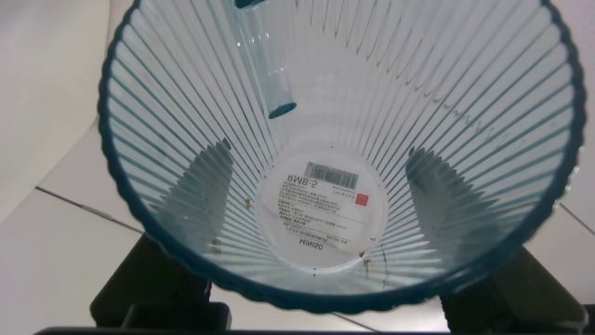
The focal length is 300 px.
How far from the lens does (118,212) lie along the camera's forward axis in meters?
0.475

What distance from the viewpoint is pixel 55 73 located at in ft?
1.039

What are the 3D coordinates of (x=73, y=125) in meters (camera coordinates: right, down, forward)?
(-0.323, -0.067, 0.436)

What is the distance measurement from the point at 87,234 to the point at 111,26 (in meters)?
0.292

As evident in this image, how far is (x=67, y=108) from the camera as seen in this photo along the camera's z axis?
1.273 ft

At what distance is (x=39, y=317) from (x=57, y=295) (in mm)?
28

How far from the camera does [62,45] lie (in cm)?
30.0

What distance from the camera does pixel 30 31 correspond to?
9.63 inches

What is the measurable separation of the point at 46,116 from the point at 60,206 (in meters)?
0.150

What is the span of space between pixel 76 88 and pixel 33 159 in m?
0.105

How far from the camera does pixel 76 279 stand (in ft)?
1.354

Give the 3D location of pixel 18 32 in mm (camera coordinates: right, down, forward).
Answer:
(-216, -108, 233)

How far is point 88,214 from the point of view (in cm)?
44.9

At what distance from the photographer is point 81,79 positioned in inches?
14.92

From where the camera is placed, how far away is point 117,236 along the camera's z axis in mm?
460

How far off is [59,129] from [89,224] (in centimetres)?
14.3

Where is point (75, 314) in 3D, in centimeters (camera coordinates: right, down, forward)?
(-29.3, 19.1, 39.8)

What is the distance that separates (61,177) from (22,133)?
14.8 centimetres
